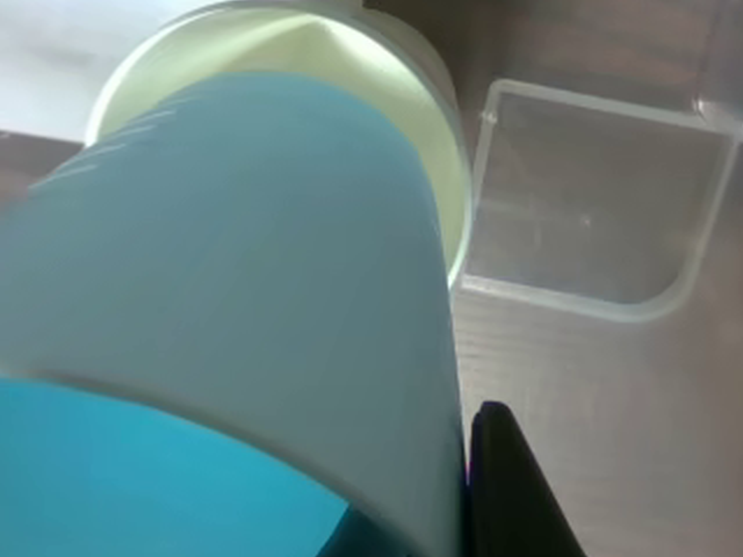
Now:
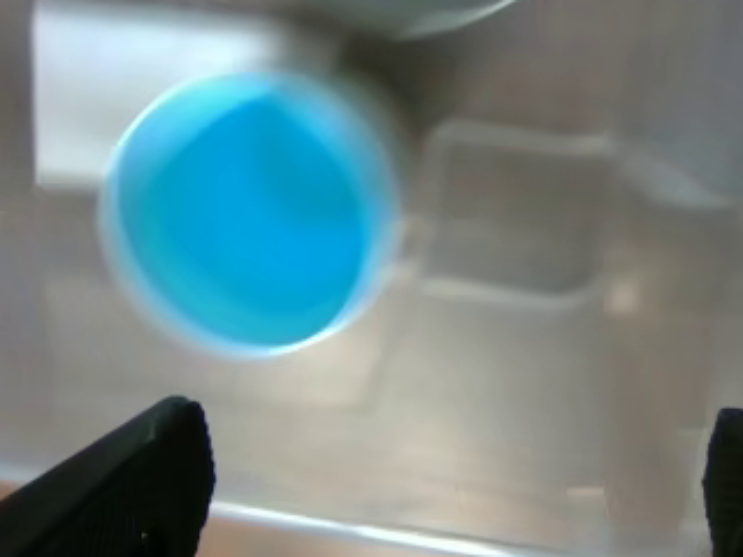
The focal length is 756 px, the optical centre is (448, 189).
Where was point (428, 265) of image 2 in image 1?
[469, 256]
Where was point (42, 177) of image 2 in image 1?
out of view
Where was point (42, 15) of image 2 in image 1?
out of view
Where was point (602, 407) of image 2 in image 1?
[668, 433]
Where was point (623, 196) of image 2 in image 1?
[719, 181]
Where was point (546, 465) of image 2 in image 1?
[594, 496]
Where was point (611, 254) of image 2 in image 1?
[697, 253]
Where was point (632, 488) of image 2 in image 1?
[695, 525]
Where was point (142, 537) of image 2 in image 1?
on the gripper
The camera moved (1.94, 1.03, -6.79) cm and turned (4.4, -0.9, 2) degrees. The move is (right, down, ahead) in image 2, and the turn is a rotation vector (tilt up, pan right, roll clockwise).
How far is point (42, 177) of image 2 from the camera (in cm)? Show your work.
Match in image 1: out of view, so can't triangulate
Estimated depth ≈ 31.7 cm
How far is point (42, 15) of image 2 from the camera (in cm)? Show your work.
Match in image 1: out of view, so can't triangulate
Estimated depth ≈ 29.9 cm
